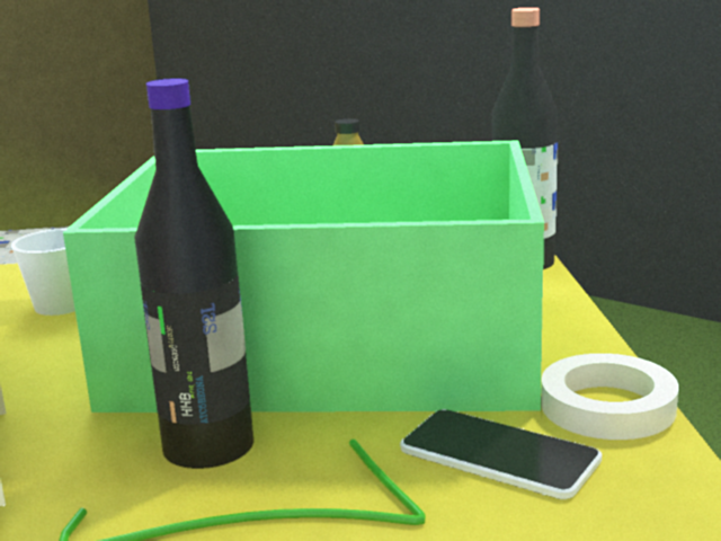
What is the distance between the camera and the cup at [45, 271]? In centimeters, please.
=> about 108.1 centimeters
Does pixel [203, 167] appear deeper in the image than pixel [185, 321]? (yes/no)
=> yes
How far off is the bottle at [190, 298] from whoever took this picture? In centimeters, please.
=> about 73.2 centimeters
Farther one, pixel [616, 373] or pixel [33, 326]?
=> pixel [33, 326]
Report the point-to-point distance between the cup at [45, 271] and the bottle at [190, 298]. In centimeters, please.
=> about 41.4 centimeters
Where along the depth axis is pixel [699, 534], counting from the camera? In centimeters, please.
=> about 66.9 centimeters
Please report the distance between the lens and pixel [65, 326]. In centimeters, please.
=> about 107.6 centimeters
